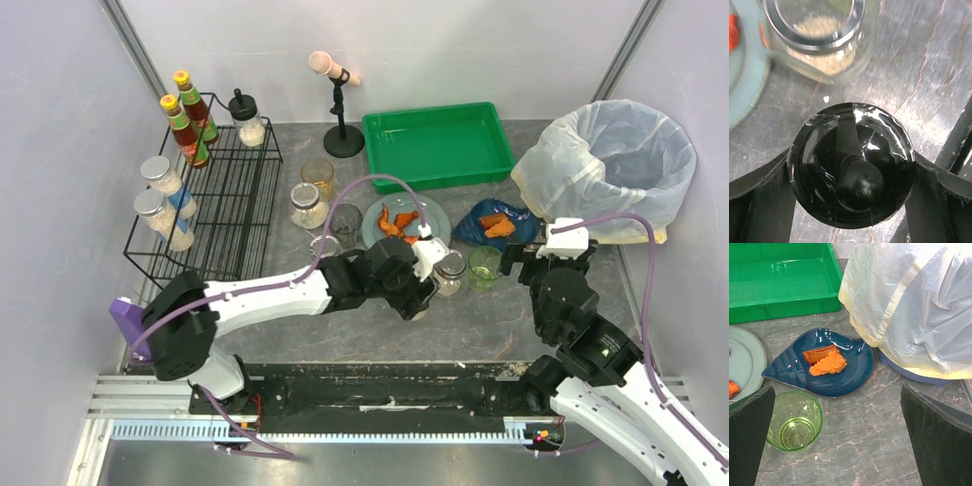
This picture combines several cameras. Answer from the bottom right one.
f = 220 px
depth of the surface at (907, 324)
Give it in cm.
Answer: Roughly 29.7 centimetres from the viewpoint.
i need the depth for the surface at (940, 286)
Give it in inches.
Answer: It's 9.0 inches away.
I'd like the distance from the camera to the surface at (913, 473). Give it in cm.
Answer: It's roughly 35.9 centimetres from the lens.
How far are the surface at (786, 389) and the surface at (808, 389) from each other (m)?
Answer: ~0.051 metres
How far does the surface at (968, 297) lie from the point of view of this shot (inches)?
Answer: Looks like 9.1 inches.
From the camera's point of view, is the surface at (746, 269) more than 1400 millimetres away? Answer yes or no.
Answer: no
